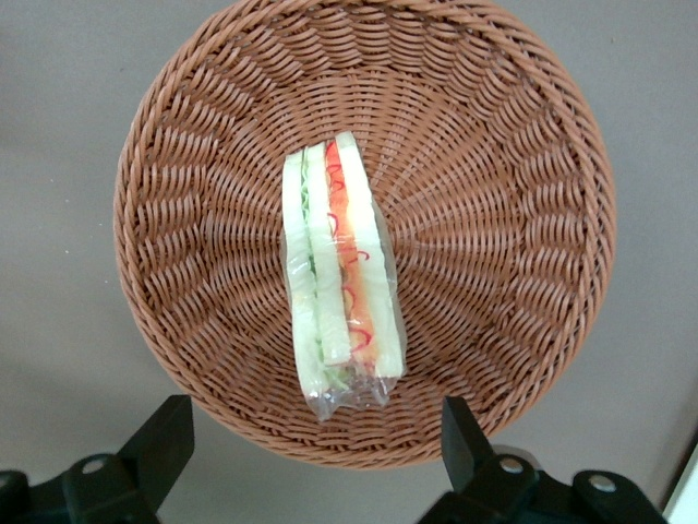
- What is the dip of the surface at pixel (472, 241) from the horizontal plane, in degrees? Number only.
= 3
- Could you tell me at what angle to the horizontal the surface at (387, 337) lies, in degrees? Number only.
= 38
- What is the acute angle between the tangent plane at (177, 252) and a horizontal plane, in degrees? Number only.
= 63
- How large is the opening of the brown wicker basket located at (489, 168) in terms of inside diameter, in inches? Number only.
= 11
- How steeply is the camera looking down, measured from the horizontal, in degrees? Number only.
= 78
